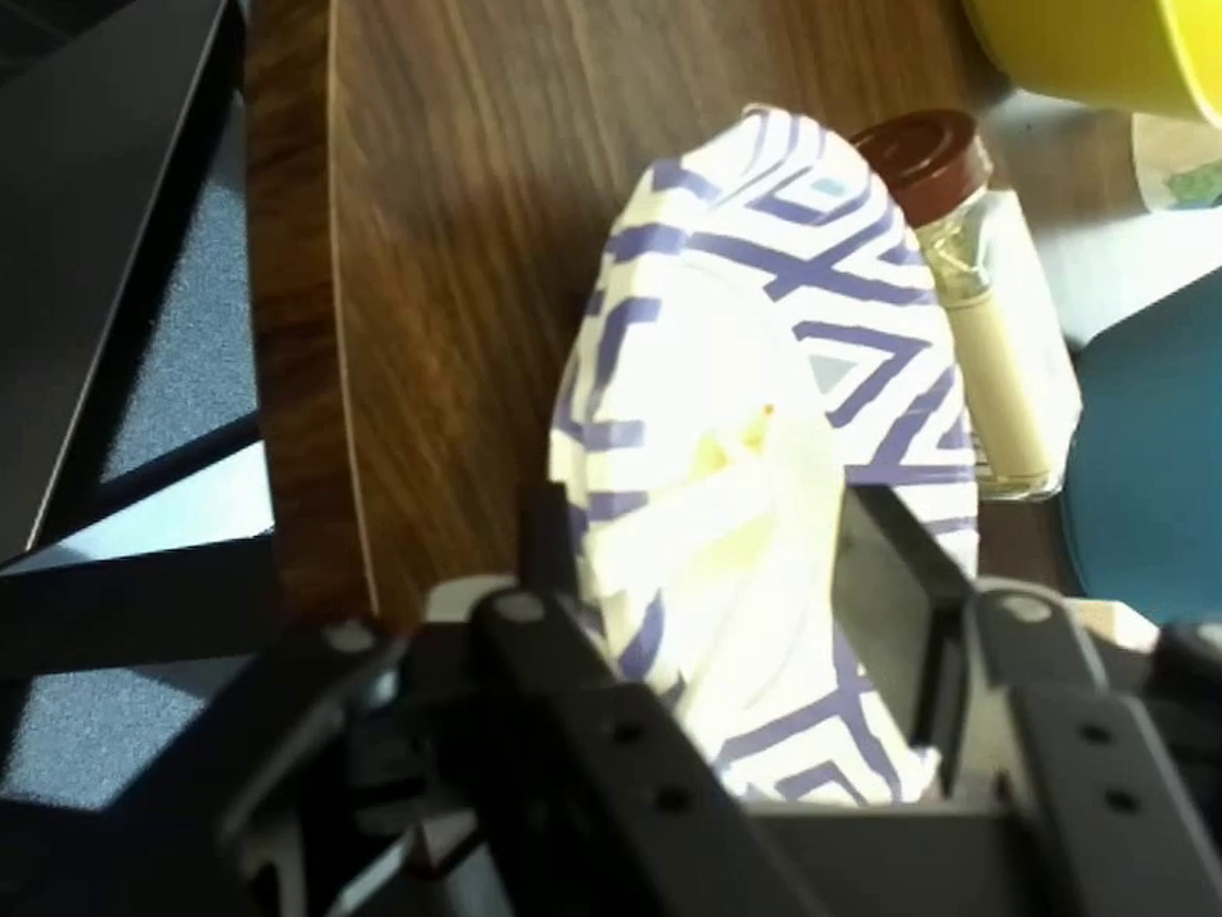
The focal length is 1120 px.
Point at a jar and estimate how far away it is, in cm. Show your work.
Position in the image: (924, 149)
Endpoints: (914, 113), (1052, 493)
Size in the image = √((1052 − 914)² + (493 − 113)²) = 404 px
Real size ≈ 10.9 cm
Distance = focal length × real size / size in the image = 1120 × 10.9 / 404 = 30.2 cm
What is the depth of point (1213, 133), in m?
0.513
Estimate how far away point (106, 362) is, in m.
0.639
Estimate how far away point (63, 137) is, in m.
0.848
